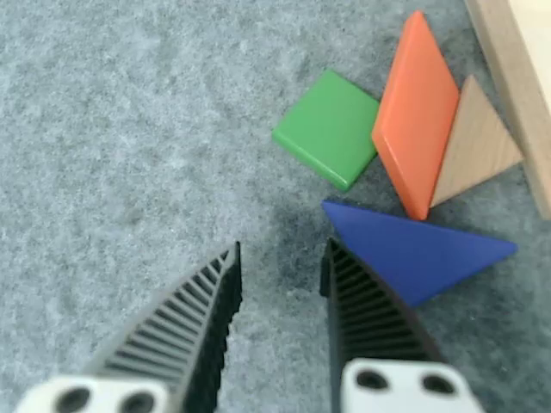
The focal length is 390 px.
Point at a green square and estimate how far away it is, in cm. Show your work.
Position in the image: (329, 129)
Edge pixels: (299, 99), (374, 157)
Apparent size = sqrt((374 - 299)^2 + (157 - 99)^2) = 95 px
Actual size ≈ 3.3 cm
Depth = focal length * actual size / apparent size = 390 * 3.3 / 95 = 13.5 cm
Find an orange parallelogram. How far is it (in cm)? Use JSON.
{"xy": [417, 159], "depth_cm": 12.2}
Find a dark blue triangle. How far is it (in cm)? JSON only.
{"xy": [422, 255], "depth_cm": 12.1}
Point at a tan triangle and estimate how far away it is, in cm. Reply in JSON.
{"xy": [473, 146], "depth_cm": 12.5}
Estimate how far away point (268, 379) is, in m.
0.137
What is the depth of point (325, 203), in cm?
13.2
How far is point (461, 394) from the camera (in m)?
0.072
